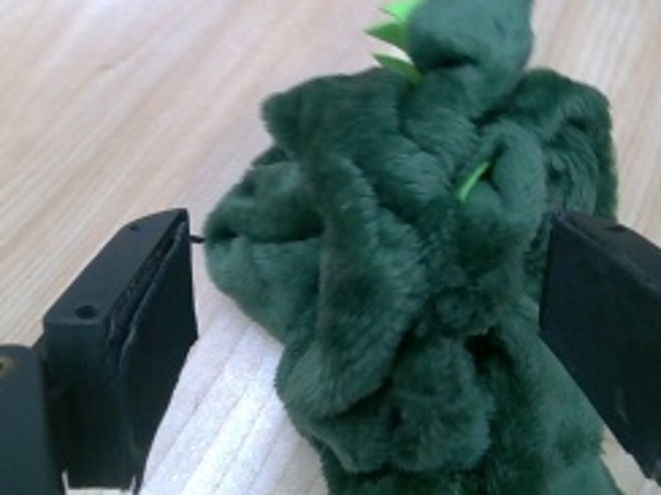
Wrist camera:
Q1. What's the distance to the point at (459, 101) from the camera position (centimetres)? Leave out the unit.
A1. 13.4

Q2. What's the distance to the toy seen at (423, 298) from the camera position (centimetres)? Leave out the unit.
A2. 11.7

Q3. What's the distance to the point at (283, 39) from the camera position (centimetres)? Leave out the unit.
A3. 23.4

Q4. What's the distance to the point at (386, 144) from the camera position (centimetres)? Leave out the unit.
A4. 12.7

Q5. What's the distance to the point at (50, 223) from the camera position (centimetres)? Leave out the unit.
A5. 21.4

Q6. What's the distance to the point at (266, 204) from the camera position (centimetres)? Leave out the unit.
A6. 16.5

